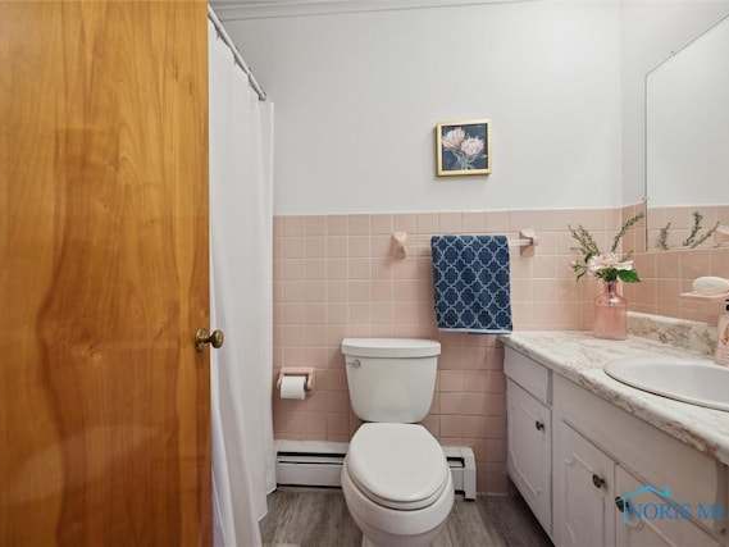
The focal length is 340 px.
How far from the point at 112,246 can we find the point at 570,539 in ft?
4.83

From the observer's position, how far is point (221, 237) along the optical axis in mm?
1072

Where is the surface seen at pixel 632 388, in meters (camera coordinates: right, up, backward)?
(0.64, -0.28, -0.84)

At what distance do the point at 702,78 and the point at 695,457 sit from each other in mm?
1308

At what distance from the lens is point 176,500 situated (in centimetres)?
70

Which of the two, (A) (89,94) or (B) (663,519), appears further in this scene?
(B) (663,519)

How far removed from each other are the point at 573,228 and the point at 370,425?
50.3 inches

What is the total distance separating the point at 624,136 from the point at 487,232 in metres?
0.74

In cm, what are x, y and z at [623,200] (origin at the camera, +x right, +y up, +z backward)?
(118, 34, -160)

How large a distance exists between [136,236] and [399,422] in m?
1.27

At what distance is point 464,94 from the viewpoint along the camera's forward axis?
1.61 meters

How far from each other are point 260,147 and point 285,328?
33.5 inches

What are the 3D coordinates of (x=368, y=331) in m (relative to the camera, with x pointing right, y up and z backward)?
(0.01, -0.28, -1.62)

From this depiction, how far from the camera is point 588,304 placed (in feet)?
5.30

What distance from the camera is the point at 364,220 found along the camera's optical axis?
1634mm

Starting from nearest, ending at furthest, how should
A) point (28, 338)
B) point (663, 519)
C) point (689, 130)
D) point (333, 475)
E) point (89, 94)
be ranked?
point (28, 338)
point (89, 94)
point (663, 519)
point (689, 130)
point (333, 475)

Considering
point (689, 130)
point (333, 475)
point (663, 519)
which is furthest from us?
point (333, 475)

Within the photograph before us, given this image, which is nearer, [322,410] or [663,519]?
[663,519]

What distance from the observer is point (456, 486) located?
1.53 meters

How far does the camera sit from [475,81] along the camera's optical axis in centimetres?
161

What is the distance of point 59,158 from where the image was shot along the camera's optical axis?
1.41ft

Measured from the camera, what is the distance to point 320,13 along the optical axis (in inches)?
64.3
